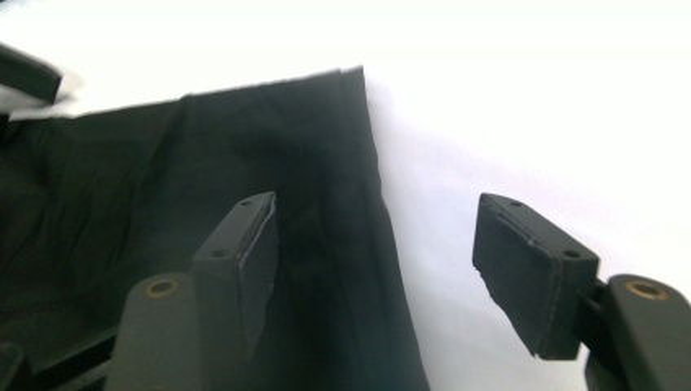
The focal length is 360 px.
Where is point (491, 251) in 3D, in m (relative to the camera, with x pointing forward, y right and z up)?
(0.090, 0.037, -0.014)

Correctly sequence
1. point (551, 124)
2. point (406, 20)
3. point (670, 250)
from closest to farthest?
point (670, 250) < point (551, 124) < point (406, 20)

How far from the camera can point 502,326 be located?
133 mm

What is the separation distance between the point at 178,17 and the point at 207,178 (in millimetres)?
176

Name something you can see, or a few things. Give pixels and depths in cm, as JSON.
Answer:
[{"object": "cloth", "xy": [202, 181], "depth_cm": 16.9}]

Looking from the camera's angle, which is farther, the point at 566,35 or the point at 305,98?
the point at 566,35

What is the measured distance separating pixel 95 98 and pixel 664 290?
0.932 feet

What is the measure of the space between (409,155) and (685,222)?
118mm

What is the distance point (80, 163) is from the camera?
0.600ft

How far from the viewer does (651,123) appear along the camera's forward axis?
0.18 meters

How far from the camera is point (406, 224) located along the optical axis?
0.16 metres

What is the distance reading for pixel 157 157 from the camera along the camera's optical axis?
180 millimetres

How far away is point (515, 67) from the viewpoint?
0.21m

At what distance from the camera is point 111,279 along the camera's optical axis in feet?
0.47

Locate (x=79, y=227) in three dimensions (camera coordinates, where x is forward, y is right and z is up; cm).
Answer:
(16.3, -12.3, -1.5)

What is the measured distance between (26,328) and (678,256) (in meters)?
0.25

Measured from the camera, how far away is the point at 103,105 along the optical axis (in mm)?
223

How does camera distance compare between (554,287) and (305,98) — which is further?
(305,98)
